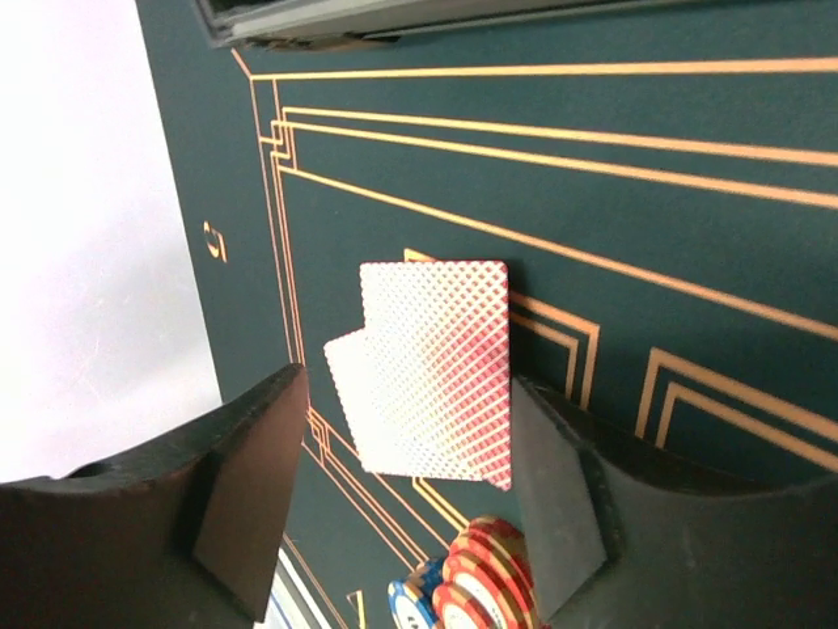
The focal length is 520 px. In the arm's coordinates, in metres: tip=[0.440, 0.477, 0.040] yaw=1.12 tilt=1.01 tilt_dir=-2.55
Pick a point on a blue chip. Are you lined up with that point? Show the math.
Blue chip: pixel (411, 608)
Going straight down, the gripper lands at: (442, 363)
Error right in the image ≈ -0.004 m
Error up in the image ≈ -0.111 m
Image right, in the arm's axes = (cos(yaw), sin(yaw)) = (cos(1.12), sin(1.12)) = (0.436, 0.900)
Image up, in the arm's axes = (-sin(yaw), cos(yaw)) = (-0.900, 0.436)
Move = error right × image right + error up × image up = -0.004 × (0.436, 0.900) + (-0.111) × (-0.900, 0.436) = (0.098, -0.052) m
New position = tip + move = (0.440, 0.477) + (0.098, -0.052) = (0.538, 0.425) m
Distance to move = √(0.098² + (-0.052)²) = 0.111 m
Lined up (within 0.02 m)? 0.111 ≥ 0.02, so no
